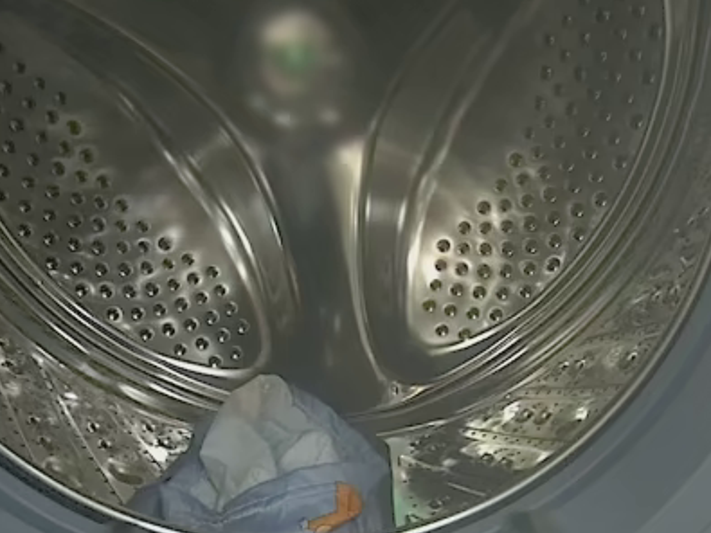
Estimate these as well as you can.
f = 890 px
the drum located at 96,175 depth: 53.8 cm
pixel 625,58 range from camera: 52.0 cm
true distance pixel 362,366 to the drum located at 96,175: 20.5 cm
